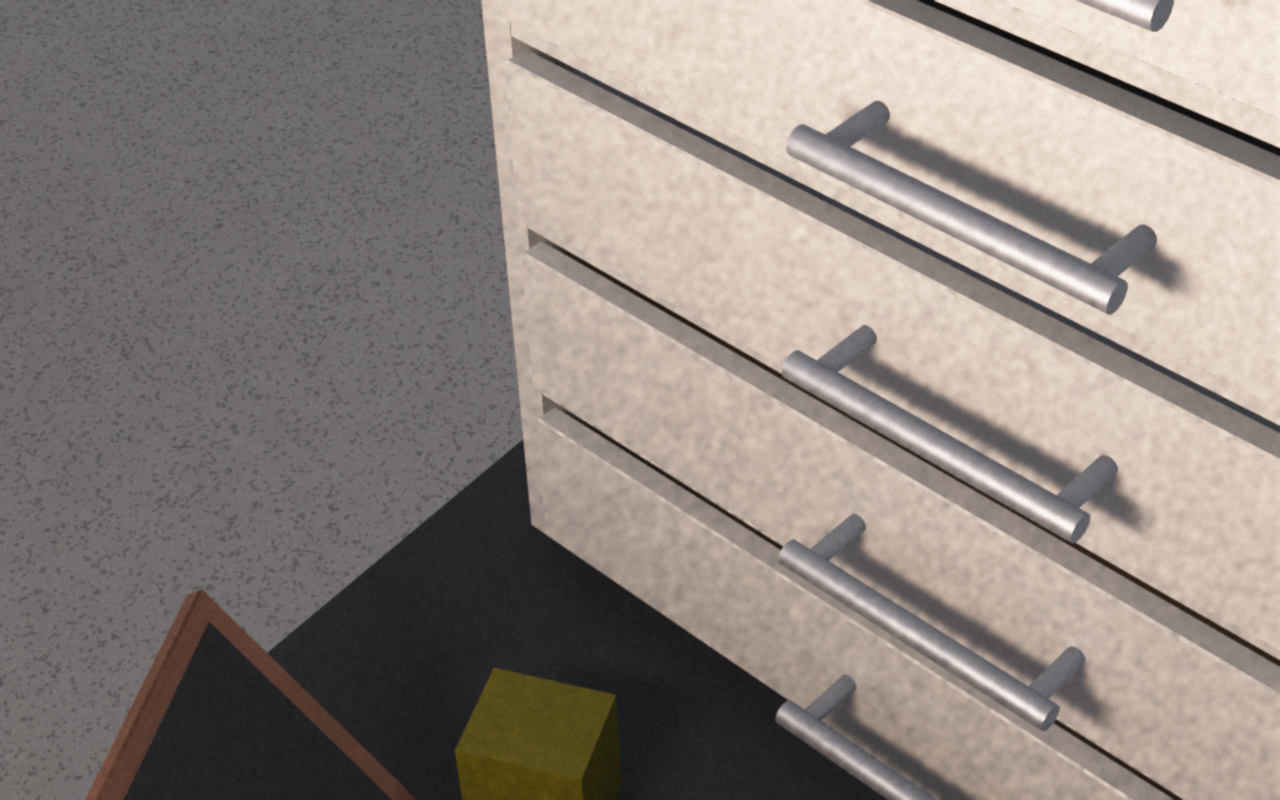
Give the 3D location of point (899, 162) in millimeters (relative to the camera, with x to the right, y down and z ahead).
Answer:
(85, -78, 675)

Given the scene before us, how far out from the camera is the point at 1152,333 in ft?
2.080

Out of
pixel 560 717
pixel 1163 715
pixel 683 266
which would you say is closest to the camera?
pixel 1163 715

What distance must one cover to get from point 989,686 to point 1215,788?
8.7cm

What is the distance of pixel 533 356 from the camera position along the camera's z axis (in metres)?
0.904

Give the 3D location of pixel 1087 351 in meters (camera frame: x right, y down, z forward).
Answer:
(0.144, -0.016, 0.664)

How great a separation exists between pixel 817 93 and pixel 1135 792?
0.289m

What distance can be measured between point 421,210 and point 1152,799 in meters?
2.003

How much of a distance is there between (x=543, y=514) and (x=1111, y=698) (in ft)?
1.114

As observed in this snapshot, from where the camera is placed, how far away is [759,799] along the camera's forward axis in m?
0.884

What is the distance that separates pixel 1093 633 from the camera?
28.70 inches

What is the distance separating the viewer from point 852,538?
789 mm

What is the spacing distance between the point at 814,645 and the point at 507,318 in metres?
1.667

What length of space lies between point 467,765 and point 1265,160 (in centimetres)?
41.7

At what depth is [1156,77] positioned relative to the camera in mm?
597

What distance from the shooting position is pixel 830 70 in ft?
2.216

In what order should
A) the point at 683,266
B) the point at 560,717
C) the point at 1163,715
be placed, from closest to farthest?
the point at 1163,715 < the point at 683,266 < the point at 560,717

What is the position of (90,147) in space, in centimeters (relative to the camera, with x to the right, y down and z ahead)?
(-74.7, -34.3, 280.1)

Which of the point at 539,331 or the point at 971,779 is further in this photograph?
the point at 539,331

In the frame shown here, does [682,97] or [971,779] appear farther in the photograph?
[971,779]

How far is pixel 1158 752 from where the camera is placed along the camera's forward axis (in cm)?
73.8

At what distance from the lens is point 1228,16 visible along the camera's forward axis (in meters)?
0.554
